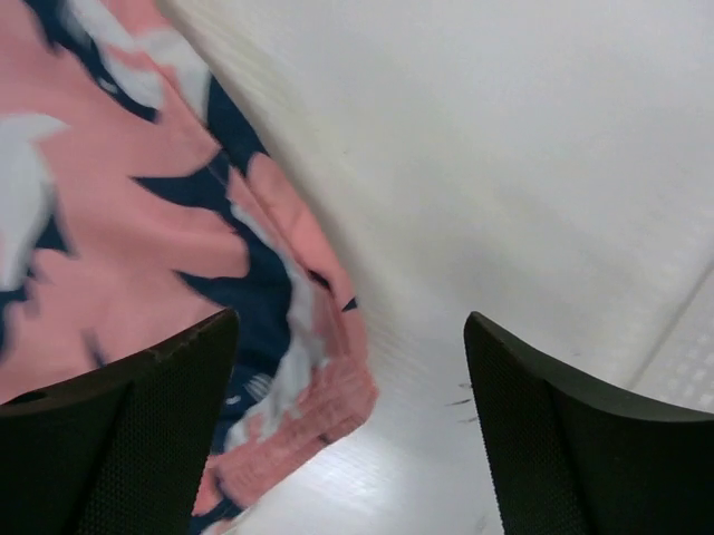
- Tell me the distance between the camera and the point at <536, 180>. Answer in metres. Digits only.
= 0.251
- Tell me the distance between the camera and the point at <209, 123>. Answer in metres. Digits only.
= 0.210
- Tell me the distance between the camera and the point at <579, 213>. Answer in metres. Digits only.
= 0.260
